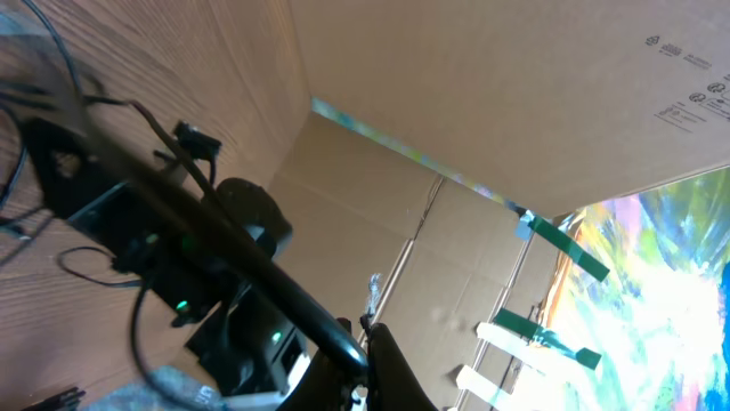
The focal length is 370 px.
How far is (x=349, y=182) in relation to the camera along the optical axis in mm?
1078

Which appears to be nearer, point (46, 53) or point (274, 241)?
point (274, 241)

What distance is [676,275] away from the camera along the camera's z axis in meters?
1.069

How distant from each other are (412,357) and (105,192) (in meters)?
0.897

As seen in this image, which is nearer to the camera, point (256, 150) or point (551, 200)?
point (256, 150)

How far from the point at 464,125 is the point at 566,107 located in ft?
0.742

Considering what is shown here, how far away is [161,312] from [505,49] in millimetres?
803

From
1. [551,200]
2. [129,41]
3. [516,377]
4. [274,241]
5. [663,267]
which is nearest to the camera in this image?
[274,241]

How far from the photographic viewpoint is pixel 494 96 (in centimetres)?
65.2

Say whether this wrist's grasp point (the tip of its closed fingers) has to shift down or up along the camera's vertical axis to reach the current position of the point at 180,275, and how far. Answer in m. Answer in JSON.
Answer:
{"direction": "down", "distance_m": 0.022}

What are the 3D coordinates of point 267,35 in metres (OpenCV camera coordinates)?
(-0.173, -0.297, 0.647)

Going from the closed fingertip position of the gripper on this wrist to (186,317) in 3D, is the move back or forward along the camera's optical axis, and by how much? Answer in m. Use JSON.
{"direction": "forward", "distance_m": 0.202}

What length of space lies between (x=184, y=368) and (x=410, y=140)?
854 millimetres

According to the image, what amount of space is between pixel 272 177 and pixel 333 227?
223 mm

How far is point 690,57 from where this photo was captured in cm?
42.0

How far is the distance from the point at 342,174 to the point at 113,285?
646 millimetres

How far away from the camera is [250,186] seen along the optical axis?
0.996 ft

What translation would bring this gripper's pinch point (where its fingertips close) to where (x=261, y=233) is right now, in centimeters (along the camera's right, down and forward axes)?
(-7.7, -1.3, 18.3)

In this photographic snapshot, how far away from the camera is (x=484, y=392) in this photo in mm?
996

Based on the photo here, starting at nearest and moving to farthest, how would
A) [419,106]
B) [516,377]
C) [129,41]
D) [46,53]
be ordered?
[46,53] < [129,41] < [419,106] < [516,377]

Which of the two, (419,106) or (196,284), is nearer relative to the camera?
(196,284)

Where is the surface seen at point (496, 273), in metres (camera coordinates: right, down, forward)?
(0.370, 0.191, 1.049)

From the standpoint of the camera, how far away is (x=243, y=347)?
11.58 inches

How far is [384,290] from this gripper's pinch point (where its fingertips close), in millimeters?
955

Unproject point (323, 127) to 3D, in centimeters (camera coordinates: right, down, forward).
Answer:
(-12.8, -23.4, 110.5)

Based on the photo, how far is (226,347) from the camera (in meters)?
0.287

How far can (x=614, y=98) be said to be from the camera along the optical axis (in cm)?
52.6
